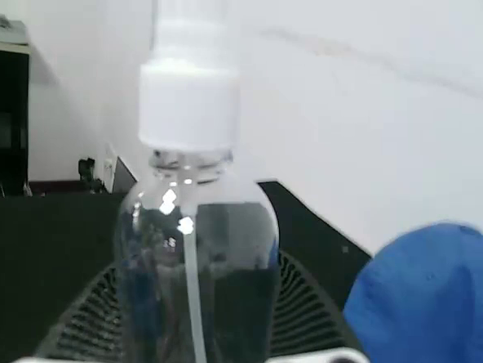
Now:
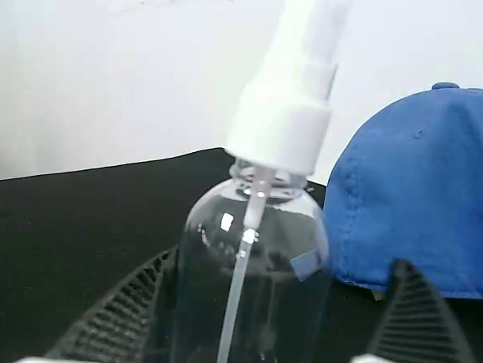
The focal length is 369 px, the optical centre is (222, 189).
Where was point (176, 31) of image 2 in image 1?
[258, 72]
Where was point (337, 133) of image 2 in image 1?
[378, 207]
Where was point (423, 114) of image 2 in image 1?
[441, 256]
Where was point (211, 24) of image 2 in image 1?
[291, 79]
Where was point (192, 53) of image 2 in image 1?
[268, 96]
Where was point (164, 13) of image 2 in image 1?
[251, 53]
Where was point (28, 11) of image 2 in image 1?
out of view
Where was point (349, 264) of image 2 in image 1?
hidden
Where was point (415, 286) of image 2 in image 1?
on the gripper
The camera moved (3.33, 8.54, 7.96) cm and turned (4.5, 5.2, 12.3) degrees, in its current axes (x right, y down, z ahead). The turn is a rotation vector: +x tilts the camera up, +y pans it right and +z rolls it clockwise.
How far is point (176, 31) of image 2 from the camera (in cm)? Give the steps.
Match in image 1: (258, 72)
Lens distortion: small
Corrected for the turn = (258, 72) rotated by (-4.5, -5.2, -12.3) degrees = (202, 102)
Disparity in y = 102 - 31 = 71 px
Pixels from centre = 102 - 189 = -87 px
Depth = (focal length · move down - pixels from centre · move ahead) / disparity = (369 · 8.54 - (-87) · 7.96) / 71 = (3151.26 - (-692.52)) / 71 = 3843.78 / 71 = 54.1 cm
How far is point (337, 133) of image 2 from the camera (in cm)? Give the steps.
Match in image 1: (378, 207)
Lens distortion: small
Corrected for the turn = (378, 207) rotated by (-4.5, -5.2, -12.3) degrees = (344, 206)
Disparity in y = 206 - 133 = 73 px
Pixels from centre = 206 - 189 = 17 px
Depth = (focal length · move down - pixels from centre · move ahead) / disparity = (369 · 8.54 - 17 · 7.96) / 73 = (3151.26 - 135.32) / 73 = 3015.94 / 73 = 41.3 cm
